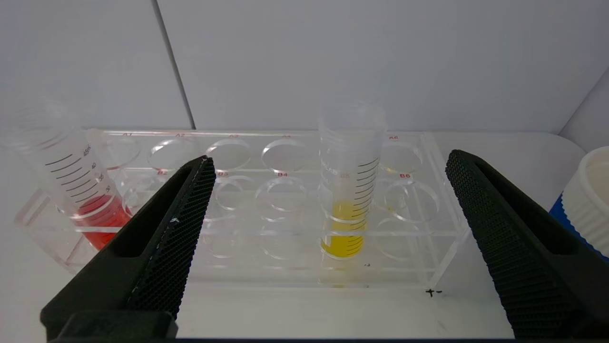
Estimate the distance from the camera to the spot at (230, 100). Tell me briefly.
=> It's 308 millimetres away.
Estimate the distance from the camera to the spot at (282, 23). Tell me briefly.
=> It's 256 millimetres away.
Estimate the distance from the camera to the spot at (270, 242). Tell me briefly.
=> It's 222 millimetres away.
Estimate the distance from the camera to the spot at (268, 64). Tell me briefly.
=> It's 280 millimetres away.
Estimate the distance from the camera to the spot at (585, 69). Tell me briefly.
=> It's 284 millimetres away.
